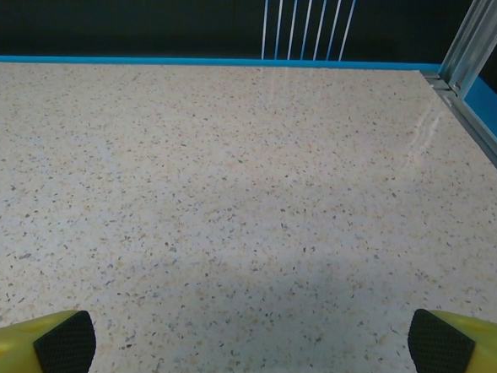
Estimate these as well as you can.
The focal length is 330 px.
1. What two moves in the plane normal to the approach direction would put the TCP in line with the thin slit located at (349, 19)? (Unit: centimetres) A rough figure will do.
right: 13 centimeters, up: 10 centimeters
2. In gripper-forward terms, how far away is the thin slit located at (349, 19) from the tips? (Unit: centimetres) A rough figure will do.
41 centimeters
